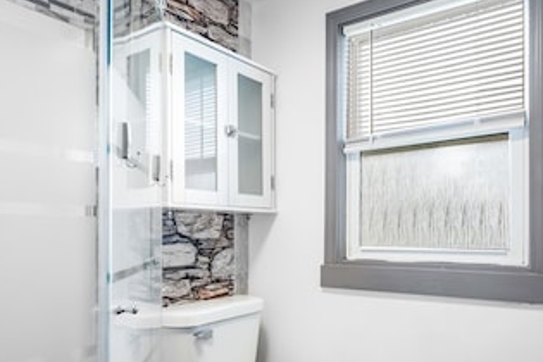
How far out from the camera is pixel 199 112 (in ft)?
5.73

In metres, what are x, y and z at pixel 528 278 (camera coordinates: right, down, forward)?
(0.84, 0.32, 1.28)

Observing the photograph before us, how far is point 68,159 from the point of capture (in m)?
1.58

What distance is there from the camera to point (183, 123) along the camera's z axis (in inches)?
66.1

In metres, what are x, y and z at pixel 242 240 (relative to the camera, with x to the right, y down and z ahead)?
(-0.12, 0.29, 2.09)

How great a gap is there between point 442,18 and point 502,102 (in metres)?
0.43

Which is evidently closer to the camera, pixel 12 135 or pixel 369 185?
pixel 12 135

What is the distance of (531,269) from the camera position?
1300 mm

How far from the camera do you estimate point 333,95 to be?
186 centimetres

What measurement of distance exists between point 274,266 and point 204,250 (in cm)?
32

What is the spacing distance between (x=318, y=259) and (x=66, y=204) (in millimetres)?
957

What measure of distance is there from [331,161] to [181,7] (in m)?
0.89

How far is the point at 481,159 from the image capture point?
1.52 m

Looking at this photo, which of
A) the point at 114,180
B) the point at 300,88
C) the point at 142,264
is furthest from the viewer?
the point at 300,88

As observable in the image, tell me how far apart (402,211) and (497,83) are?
1.94 feet

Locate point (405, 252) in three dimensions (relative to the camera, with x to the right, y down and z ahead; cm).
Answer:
(55, 29, 168)

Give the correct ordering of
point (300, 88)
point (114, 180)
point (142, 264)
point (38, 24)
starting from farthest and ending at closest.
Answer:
point (300, 88)
point (38, 24)
point (142, 264)
point (114, 180)

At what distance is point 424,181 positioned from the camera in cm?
165

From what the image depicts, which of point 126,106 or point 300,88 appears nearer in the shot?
point 126,106

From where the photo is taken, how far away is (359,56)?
188cm

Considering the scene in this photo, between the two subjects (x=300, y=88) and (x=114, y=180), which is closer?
(x=114, y=180)

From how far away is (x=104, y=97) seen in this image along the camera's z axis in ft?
3.57

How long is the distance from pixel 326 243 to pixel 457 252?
21.2 inches
